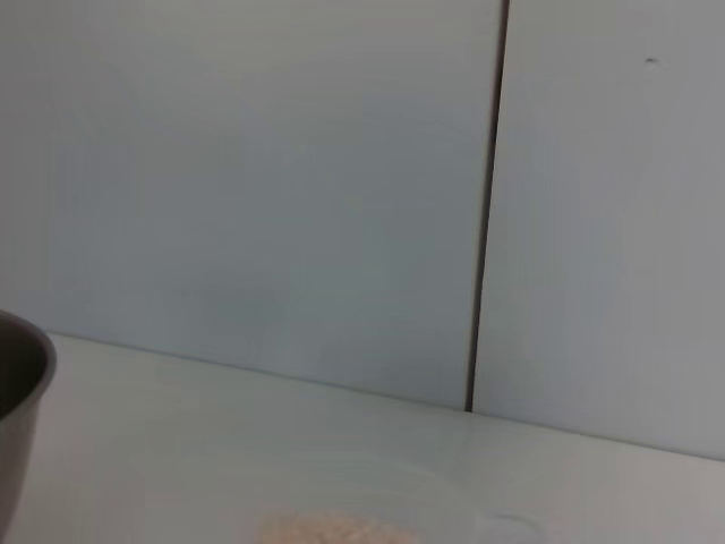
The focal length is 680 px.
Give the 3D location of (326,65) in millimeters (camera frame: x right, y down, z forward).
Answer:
(-25, -122, 403)

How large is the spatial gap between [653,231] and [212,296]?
27.5 cm

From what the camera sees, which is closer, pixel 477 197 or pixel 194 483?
pixel 194 483

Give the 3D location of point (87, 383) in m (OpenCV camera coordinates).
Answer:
(-0.175, 0.068, 0.430)

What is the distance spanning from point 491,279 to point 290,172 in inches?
5.47

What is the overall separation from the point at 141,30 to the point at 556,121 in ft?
0.889

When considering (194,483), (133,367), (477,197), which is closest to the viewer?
(194,483)

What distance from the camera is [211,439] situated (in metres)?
0.366

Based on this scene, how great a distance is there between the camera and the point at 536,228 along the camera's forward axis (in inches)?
14.87

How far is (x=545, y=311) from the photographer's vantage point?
385 millimetres

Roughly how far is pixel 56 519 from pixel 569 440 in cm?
26.2

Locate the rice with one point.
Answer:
[334, 528]

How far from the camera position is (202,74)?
1.425 ft

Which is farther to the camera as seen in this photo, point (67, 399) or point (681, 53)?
point (67, 399)

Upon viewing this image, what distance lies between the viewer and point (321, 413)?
40.3 cm

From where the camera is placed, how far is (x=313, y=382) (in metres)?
0.445

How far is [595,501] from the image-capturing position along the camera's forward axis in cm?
32.9

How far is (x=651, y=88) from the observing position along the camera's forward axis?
34.5cm
